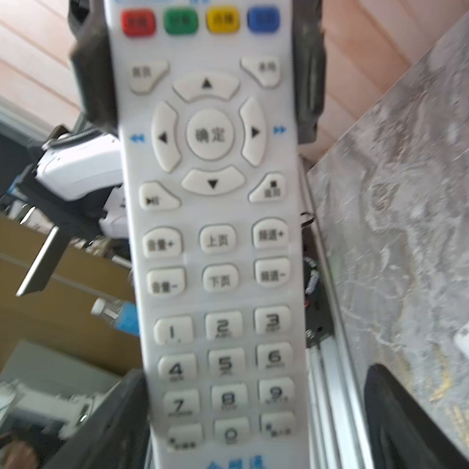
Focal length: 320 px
Input: Needed: the hand-frame displacement taking the fingertips to the keypad near <212, 221>. [inches] Reply in plain English.
Output: 0.4 inches left, 1.9 inches up and 0.3 inches forward to reach the keypad near <212, 221>.
